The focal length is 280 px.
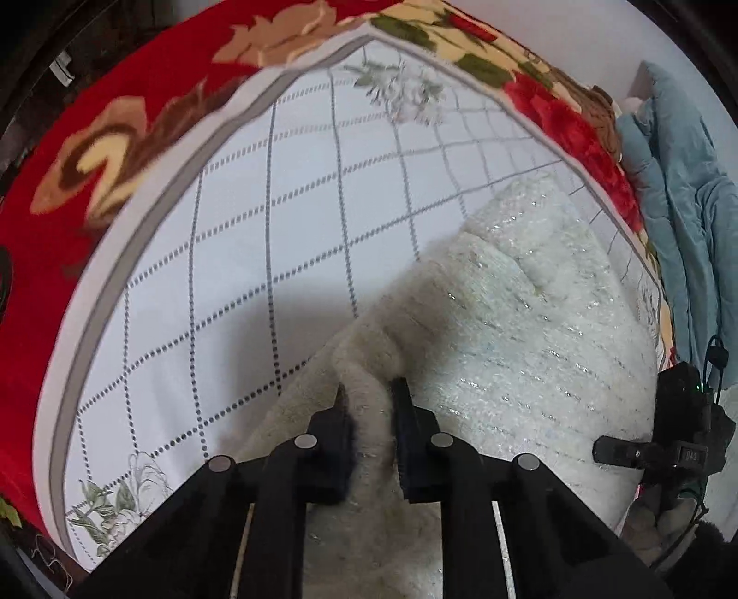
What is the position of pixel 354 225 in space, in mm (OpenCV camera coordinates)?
(-12, -60, 191)

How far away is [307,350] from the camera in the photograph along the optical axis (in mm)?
166

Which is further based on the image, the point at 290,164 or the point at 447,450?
the point at 290,164

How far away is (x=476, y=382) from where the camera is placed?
16.4 centimetres

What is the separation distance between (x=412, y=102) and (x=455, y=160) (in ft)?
0.282

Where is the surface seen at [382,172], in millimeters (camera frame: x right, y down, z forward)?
(8, -111, 207)

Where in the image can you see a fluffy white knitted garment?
(517, 332)

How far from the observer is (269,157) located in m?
0.182

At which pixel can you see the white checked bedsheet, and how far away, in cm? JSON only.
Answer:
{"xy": [258, 221], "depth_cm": 17.2}

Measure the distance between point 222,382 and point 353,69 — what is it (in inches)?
13.01

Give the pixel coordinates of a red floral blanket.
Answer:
(92, 152)

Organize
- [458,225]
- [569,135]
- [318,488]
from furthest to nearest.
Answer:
[569,135]
[458,225]
[318,488]

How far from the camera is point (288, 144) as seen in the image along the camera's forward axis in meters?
0.189

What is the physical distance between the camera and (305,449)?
0.071 meters

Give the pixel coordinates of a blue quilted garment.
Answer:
(678,194)

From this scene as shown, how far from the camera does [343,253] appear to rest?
0.185 m

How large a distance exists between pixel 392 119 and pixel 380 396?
24.8 cm

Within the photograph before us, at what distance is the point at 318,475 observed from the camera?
0.066 m

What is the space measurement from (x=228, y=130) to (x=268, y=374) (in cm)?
19.5

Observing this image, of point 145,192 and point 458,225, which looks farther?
point 458,225

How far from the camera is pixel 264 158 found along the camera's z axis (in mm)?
181
